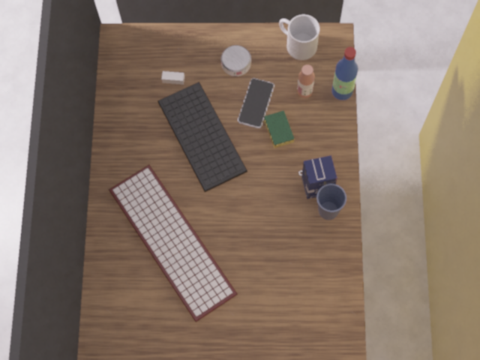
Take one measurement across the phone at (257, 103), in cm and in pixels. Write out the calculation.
Actual size ≈ 6.5 cm
Edges: (245, 99), (267, 106)
Apparent size = √((267 - 245)² + (106 - 99)²) = 23 px
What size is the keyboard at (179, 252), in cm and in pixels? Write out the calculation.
Actual size ≈ 43.2 cm
Edges: (129, 176), (216, 307)
Apparent size = √((216 - 129)² + (307 - 176)²) = 157 px
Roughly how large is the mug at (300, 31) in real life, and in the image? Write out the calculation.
Actual size ≈ 12.1 cm
Edges: (296, 16), (309, 57)
Apparent size = √((309 - 296)² + (57 - 16)²) = 43 px
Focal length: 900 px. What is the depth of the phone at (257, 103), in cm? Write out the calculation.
Distance = focal length × actual size / apparent size = 900 × 6.5 / 23 = 254.3 cm
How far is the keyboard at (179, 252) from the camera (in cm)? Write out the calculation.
Distance = focal length × actual size / apparent size = 900 × 43.2 / 157 = 247.6 cm
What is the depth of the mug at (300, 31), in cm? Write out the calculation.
Distance = focal length × actual size / apparent size = 900 × 12.1 / 43 = 253.3 cm
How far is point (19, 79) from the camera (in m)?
3.54
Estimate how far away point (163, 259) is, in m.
2.37
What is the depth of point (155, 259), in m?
2.38
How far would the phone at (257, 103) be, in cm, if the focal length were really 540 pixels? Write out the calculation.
Distance = focal length × actual size / apparent size = 540 × 6.5 / 23 = 152.6 cm
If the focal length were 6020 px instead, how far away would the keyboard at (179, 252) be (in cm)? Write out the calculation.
Distance = focal length × actual size / apparent size = 6020 × 43.2 / 157 = 1656.5 cm
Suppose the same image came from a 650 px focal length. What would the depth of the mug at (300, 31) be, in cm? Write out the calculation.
Distance = focal length × actual size / apparent size = 650 × 12.1 / 43 = 182.9 cm
